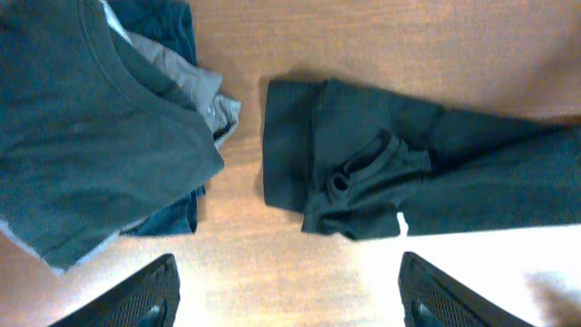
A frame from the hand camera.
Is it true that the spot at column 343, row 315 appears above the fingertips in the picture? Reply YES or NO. NO
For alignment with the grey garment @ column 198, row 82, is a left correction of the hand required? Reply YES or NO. YES
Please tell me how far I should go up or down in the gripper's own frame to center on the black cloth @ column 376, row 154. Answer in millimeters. 82 mm down
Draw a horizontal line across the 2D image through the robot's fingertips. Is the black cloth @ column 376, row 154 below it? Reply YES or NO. NO
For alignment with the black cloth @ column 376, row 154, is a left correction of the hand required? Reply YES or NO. NO
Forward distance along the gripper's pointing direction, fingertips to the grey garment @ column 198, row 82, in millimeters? 302 mm
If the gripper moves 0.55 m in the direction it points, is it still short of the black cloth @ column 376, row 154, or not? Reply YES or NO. NO
